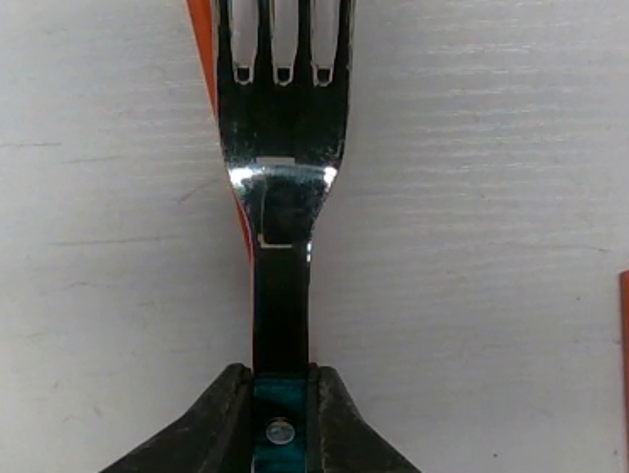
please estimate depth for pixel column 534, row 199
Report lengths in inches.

5.6 inches

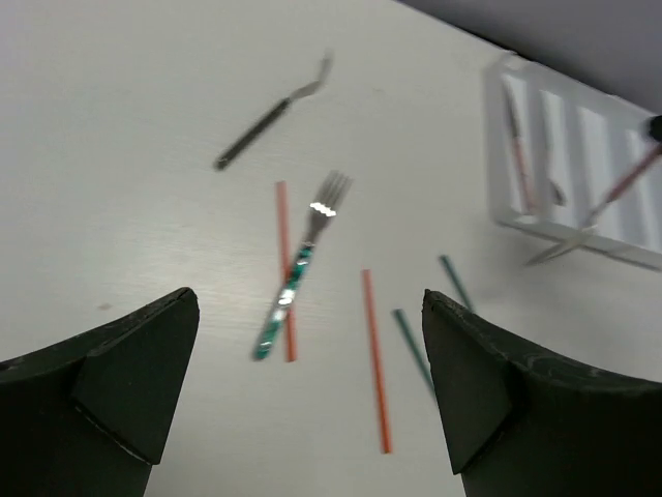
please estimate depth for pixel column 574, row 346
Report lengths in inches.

21.1 inches

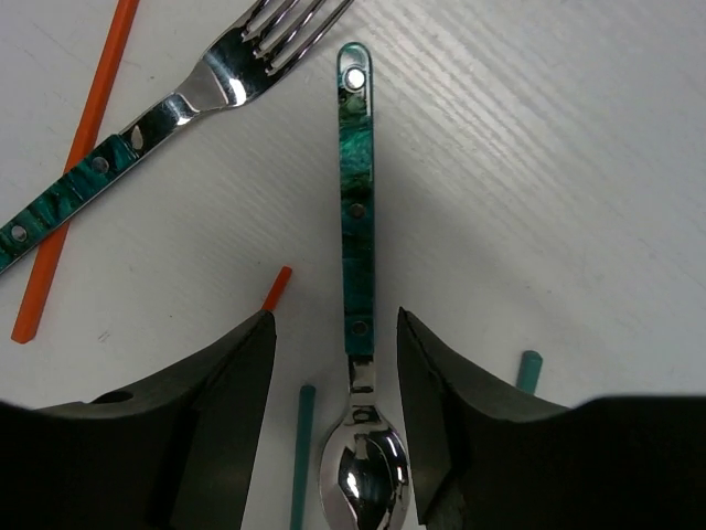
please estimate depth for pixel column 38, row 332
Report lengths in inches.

7.8 inches

